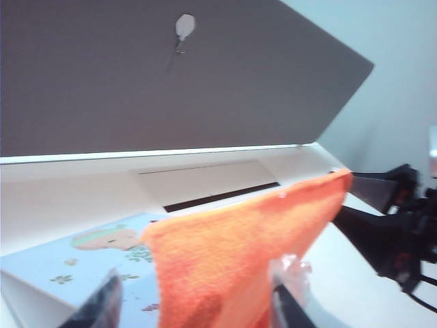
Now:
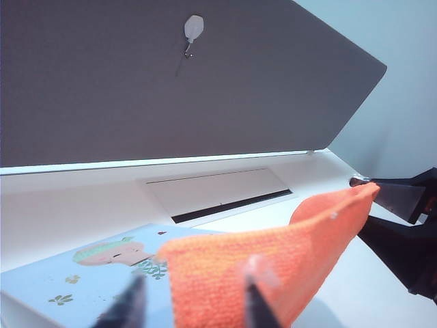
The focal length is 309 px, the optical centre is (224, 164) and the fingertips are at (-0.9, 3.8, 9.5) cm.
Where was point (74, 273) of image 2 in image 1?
[72, 257]
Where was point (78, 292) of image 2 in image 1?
[77, 273]
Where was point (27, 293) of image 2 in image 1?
[29, 273]
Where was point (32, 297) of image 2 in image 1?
[34, 277]
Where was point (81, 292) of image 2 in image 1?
[80, 273]
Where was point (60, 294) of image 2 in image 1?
[60, 275]
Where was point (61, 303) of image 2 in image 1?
[62, 282]
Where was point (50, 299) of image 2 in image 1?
[51, 279]
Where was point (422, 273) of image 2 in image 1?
[388, 258]
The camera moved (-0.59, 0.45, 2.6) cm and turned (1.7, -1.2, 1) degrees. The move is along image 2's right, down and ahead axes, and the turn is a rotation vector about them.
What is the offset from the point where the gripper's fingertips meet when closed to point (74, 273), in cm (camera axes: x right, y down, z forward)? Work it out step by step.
Same point in image 1: (72, 257)
Lens distortion: small
Without the rotation = (72, 257) rotated by (-1.7, 1.2, -1) degrees = (80, 269)
Parallax in x = 80 - 74 = 6 px, too small to triangulate
Depth by eye ≈ 27.8 cm
Right of the camera ≈ -13.3 cm
Down from the camera ≈ 9.7 cm
Offset = (right, down, depth) - fingertips = (-13.3, 9.7, 27.8) - (-0.9, 3.8, 9.5) = (-12.4, 5.9, 18.3) cm
Between the fingers? no
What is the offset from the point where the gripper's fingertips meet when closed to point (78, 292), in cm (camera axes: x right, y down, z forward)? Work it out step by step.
Same point in image 1: (77, 273)
Lens distortion: small
Without the rotation = (77, 273) rotated by (-1.7, 1.2, -1) degrees = (85, 285)
Parallax in x = 85 - 78 = 7 px, too small to triangulate
Depth by eye ≈ 23.9 cm
Right of the camera = (x - centre x) · depth / focal length = (78 - 224) · 23.9 / 309 = -11.3 cm
Down from the camera = (y - centre y) · depth / focal length = (292 - 164) · 23.9 / 309 = 9.9 cm
Offset = (right, down, depth) - fingertips = (-11.3, 9.9, 23.9) - (-0.9, 3.8, 9.5) = (-10.4, 6.1, 14.4) cm
Between the fingers? no
